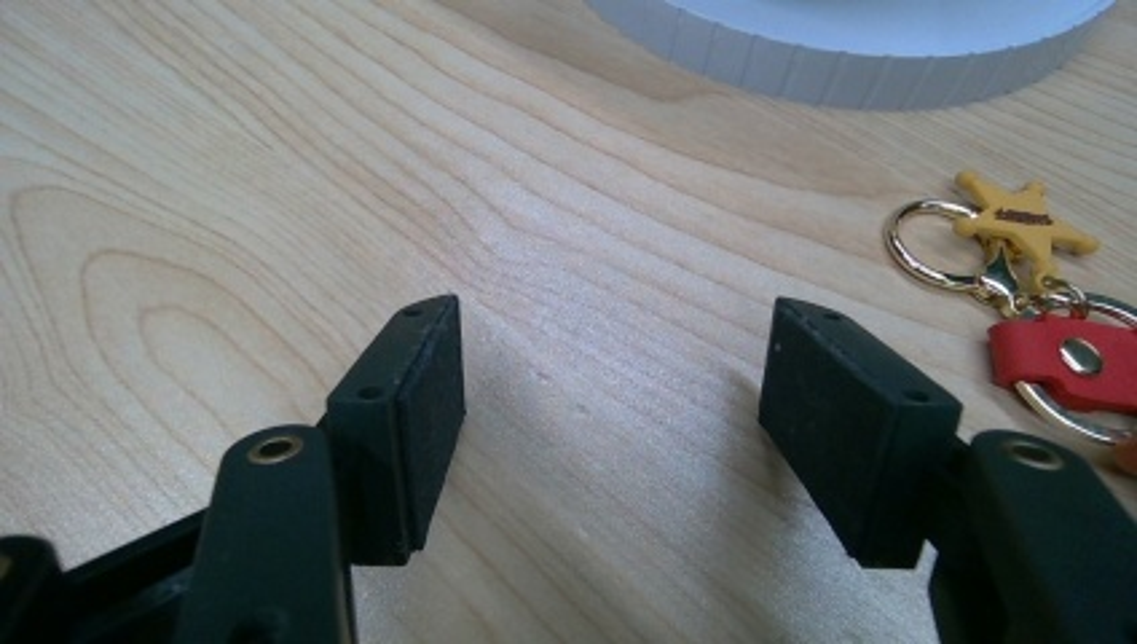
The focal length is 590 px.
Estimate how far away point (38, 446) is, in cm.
10.4
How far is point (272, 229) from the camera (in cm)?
12.8
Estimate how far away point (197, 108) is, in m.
0.147
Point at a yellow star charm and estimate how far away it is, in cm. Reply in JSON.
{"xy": [1012, 221], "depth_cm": 12.2}
